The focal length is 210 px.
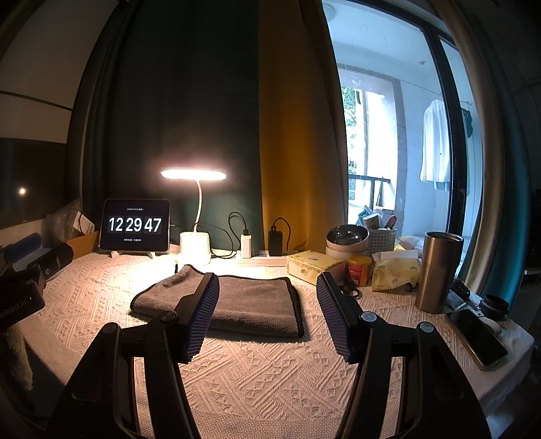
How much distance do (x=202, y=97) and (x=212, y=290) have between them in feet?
2.133

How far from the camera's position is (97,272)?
392mm

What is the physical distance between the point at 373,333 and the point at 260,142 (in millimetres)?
607

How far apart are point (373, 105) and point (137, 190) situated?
2600mm

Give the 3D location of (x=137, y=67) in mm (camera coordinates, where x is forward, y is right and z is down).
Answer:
(511, -492, -581)

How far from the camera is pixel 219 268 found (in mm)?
545

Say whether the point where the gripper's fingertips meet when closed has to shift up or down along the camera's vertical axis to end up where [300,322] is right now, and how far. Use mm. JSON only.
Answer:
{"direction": "down", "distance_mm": 126}

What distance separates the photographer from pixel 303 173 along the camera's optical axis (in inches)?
22.97

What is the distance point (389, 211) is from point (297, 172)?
79.62 inches

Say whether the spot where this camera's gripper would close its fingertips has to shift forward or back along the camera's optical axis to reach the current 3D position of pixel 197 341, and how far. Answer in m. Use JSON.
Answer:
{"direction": "back", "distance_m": 0.056}

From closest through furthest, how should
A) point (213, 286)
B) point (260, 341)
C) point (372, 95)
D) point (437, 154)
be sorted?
point (213, 286) → point (260, 341) → point (437, 154) → point (372, 95)

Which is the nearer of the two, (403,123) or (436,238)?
(436,238)

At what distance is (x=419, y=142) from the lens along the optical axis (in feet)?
5.790

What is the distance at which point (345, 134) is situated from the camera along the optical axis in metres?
0.543

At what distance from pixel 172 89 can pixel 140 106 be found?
5.33 inches

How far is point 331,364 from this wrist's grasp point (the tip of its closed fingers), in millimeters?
194

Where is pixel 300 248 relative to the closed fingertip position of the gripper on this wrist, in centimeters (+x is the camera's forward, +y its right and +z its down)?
(51.6, 10.1, 5.0)

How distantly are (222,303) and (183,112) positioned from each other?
58.3 cm

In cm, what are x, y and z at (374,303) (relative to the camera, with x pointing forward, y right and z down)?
(35.8, 21.7, 16.7)

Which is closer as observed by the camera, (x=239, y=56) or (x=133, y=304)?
(x=133, y=304)

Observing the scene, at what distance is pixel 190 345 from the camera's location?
6.6cm

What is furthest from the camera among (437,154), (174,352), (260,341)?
(437,154)

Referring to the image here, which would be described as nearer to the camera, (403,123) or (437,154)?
(437,154)

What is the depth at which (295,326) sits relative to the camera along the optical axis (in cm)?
28.8

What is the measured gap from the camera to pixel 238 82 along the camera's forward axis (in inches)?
21.53

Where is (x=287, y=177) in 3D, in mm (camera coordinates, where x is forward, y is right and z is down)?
(611, 58, -129)

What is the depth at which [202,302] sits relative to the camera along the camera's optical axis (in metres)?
0.088
